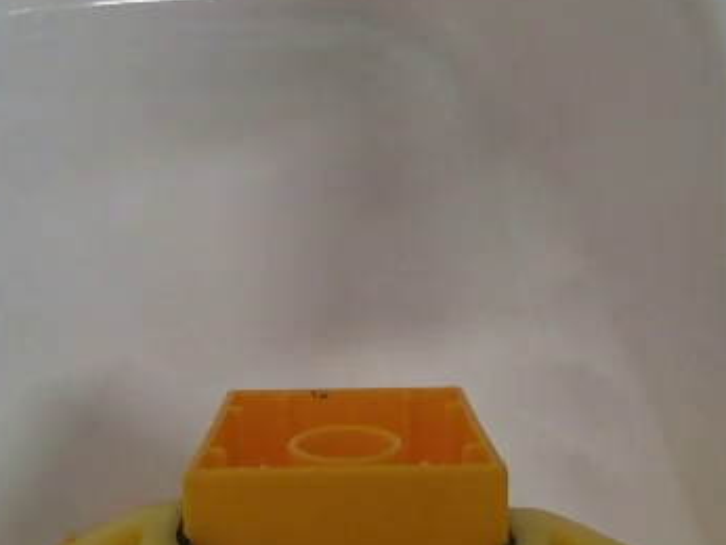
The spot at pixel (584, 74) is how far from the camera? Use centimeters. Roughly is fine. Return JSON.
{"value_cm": 15}

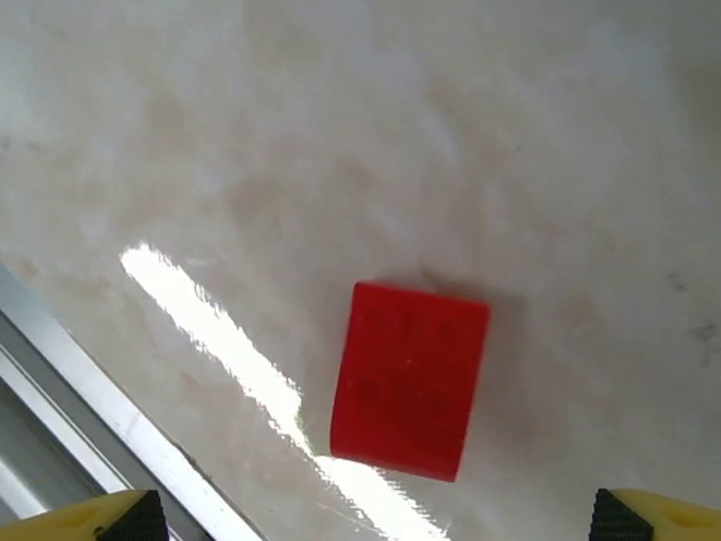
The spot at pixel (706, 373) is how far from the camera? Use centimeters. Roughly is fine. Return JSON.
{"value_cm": 14}

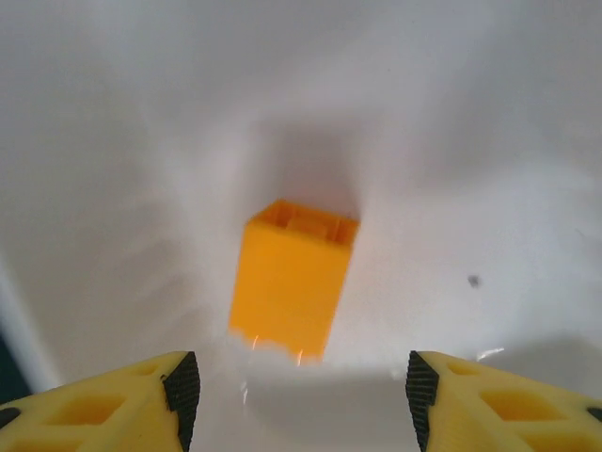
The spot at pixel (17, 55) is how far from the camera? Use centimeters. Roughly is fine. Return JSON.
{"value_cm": 10}

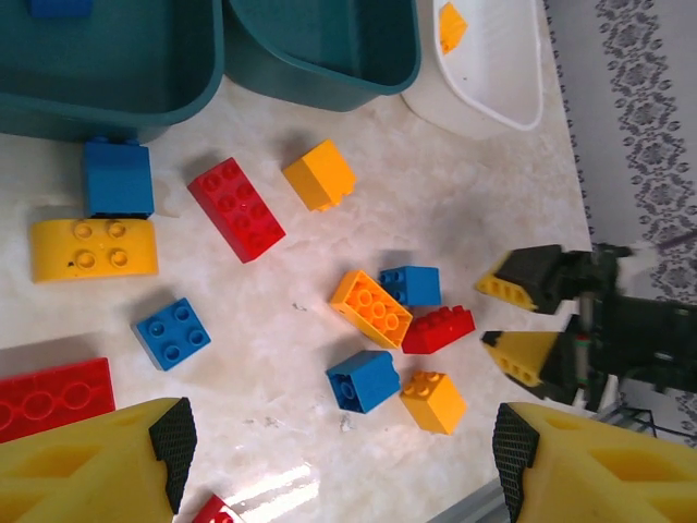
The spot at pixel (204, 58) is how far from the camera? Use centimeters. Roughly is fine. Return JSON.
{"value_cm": 24}

